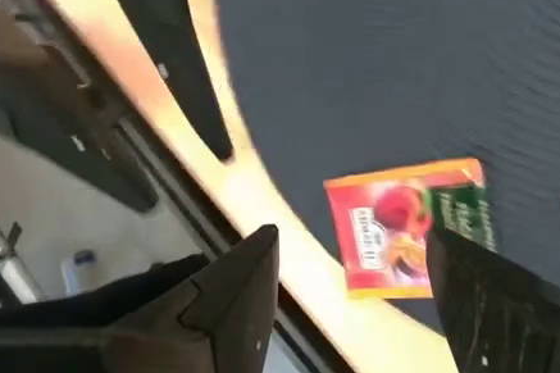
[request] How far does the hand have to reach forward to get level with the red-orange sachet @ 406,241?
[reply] Approx. 8.6cm
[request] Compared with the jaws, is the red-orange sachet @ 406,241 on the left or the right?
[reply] Right
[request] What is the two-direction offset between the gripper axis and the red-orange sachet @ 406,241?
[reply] Right 3.1cm, down 4.9cm
